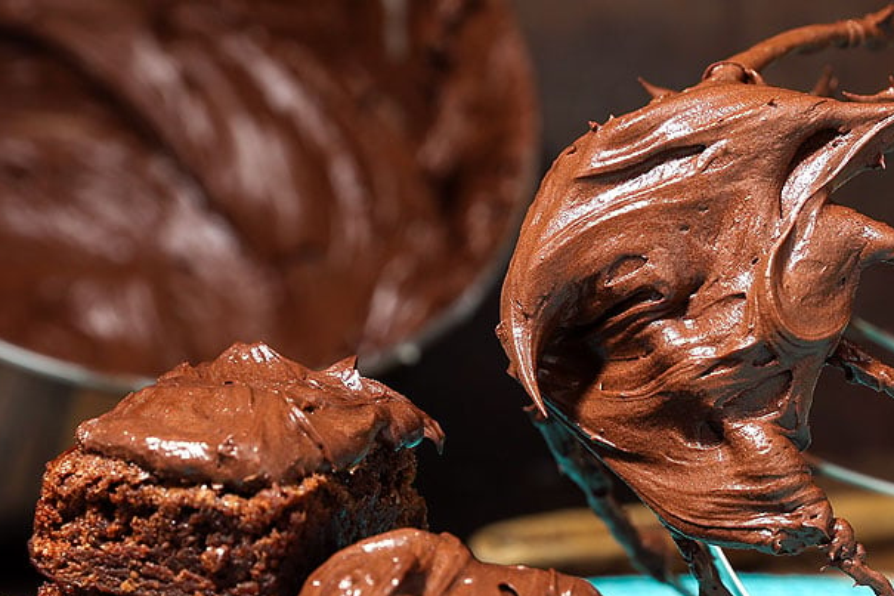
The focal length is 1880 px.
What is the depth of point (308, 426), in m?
0.227
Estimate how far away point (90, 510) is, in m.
0.227
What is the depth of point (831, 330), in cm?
23.5
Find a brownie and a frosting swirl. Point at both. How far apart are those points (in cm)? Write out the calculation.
Brownie: at (228, 484), depth ≈ 22.2 cm
Frosting swirl: at (254, 420), depth ≈ 22.5 cm
Difference in the image plane ≈ 0.8 cm
Depth difference = 22.5 − 22.2 = 0.3 cm
Straight-line distance = √(difference in the image plane² + depth difference²) = √(0.8² + 0.3²) = 0.9 cm
